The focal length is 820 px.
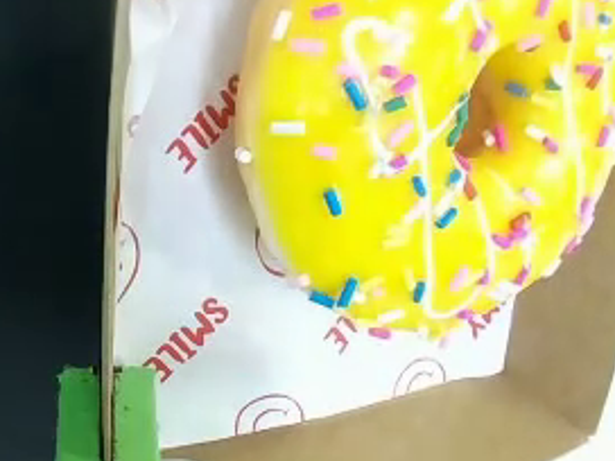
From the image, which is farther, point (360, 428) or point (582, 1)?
point (360, 428)

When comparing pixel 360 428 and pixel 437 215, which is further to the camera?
pixel 360 428

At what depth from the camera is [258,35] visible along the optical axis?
0.117 meters

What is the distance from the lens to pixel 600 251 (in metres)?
0.181

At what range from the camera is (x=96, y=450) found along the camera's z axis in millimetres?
112

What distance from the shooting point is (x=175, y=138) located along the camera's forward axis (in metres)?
0.136

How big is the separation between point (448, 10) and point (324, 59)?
20 millimetres

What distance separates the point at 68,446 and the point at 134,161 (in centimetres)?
4.9

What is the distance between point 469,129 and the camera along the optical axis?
0.143m

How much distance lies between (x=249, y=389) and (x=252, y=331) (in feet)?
0.044

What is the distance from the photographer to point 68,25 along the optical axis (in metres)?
0.192

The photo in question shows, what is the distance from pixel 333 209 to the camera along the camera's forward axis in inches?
4.68

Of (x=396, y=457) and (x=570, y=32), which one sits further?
(x=396, y=457)

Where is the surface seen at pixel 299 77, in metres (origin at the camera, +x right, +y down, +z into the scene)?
(-0.001, -0.021, 0.112)

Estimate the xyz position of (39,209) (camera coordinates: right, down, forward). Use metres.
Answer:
(-0.069, -0.005, 0.205)

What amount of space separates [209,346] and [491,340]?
0.079m

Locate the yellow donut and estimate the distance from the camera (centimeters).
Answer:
(439, 84), 11.7 centimeters

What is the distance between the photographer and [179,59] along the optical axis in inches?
5.18

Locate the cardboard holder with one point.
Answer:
(577, 351)
